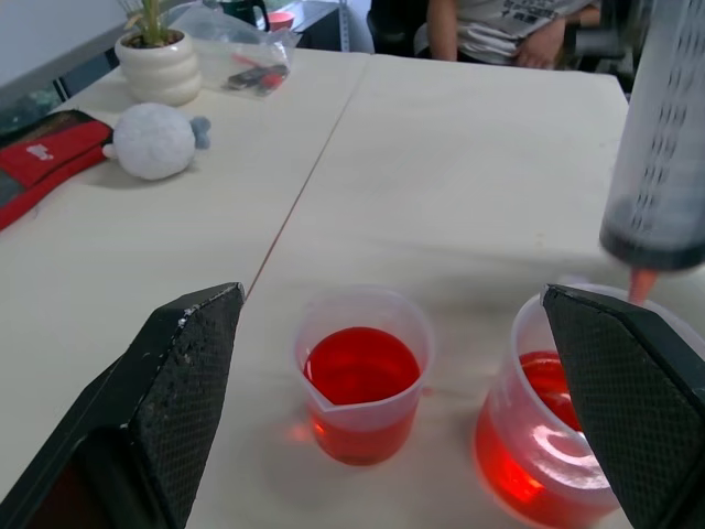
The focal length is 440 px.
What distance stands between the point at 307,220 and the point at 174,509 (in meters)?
0.35

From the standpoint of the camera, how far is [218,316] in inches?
3.33

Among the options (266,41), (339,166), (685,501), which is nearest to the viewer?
(685,501)

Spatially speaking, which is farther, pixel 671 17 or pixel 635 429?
pixel 671 17

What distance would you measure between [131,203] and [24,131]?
0.552ft

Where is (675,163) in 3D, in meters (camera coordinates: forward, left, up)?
(0.196, -0.149, 0.049)

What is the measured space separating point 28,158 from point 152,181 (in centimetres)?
12.5

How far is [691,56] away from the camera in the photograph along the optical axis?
176mm

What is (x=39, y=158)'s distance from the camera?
17.17 inches

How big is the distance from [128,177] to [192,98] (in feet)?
0.59

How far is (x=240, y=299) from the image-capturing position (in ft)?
0.33

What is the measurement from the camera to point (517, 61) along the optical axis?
1.04 metres

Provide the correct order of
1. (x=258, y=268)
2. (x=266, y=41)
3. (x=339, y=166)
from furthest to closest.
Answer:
(x=266, y=41) > (x=339, y=166) > (x=258, y=268)

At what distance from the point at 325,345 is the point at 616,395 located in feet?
0.61

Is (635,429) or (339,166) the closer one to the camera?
(635,429)

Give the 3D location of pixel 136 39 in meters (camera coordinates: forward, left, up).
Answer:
(0.523, 0.261, 0.282)

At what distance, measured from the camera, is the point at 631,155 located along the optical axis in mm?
211

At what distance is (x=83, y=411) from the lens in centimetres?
5.8

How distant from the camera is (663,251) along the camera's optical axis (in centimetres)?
21.6

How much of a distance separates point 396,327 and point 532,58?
3.349ft

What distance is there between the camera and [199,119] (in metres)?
0.44

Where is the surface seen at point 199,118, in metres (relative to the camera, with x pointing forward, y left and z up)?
(0.444, 0.155, 0.156)

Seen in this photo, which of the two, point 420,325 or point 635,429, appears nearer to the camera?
point 635,429
